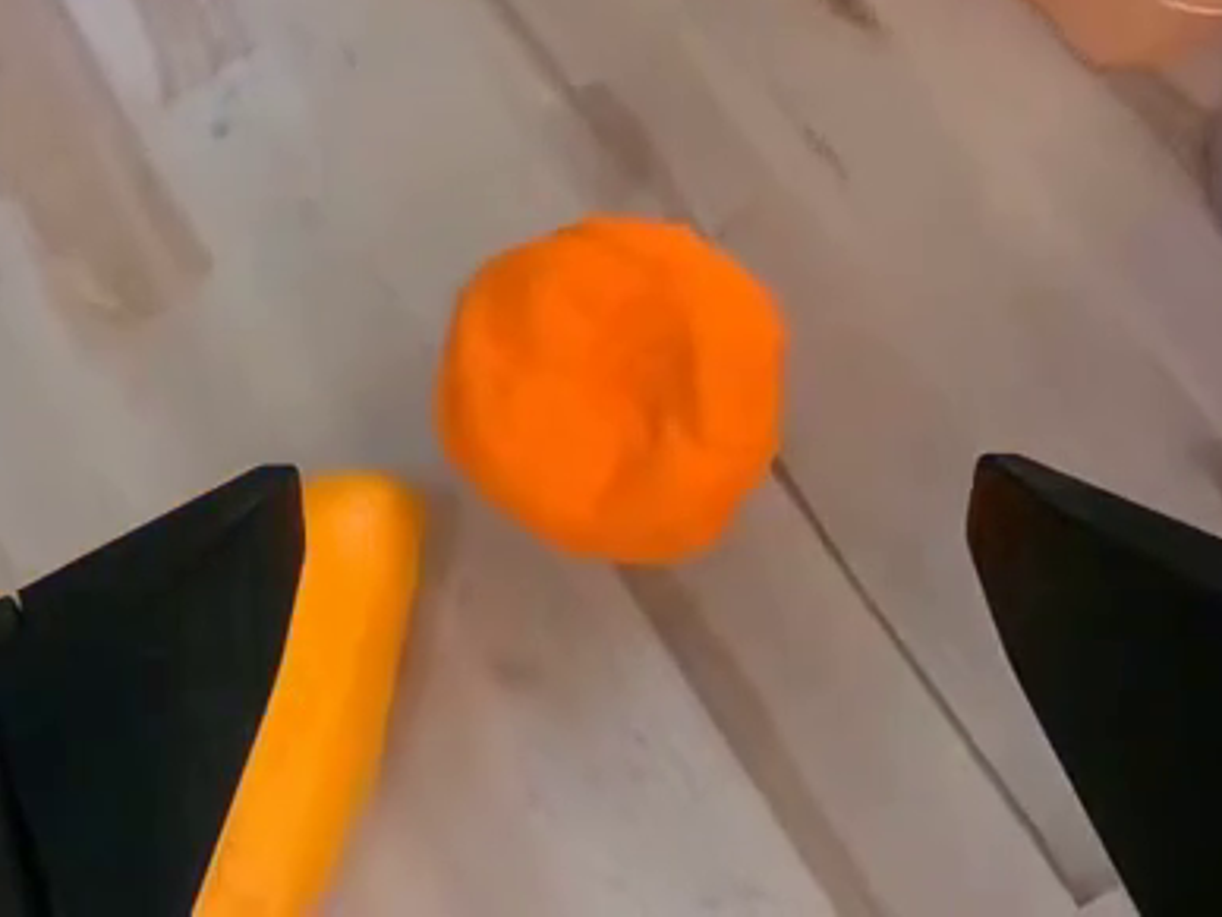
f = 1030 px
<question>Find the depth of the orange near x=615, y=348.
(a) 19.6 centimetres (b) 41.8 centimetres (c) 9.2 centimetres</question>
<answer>a</answer>
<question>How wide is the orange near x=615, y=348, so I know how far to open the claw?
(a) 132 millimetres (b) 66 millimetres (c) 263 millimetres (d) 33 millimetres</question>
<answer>b</answer>
